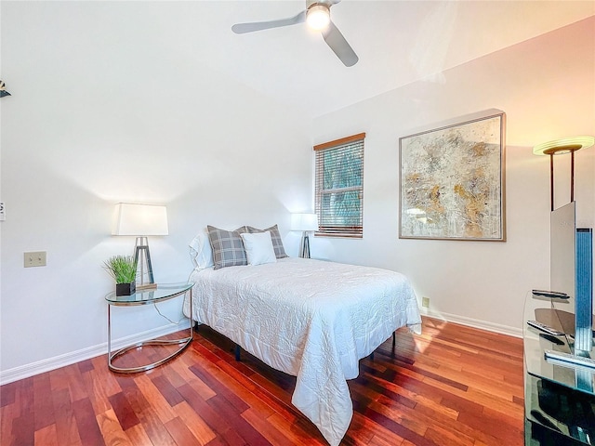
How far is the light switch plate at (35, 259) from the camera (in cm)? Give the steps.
Edge pixels: (23, 259), (46, 259)
Real span ≈ 17.2 cm
Span in the image = 46 − 23 = 23 px
Focal length ≈ 260 px
Depth = focal length × real span ÷ span in the image = 260 × 17.2 ÷ 23 = 194.4 cm
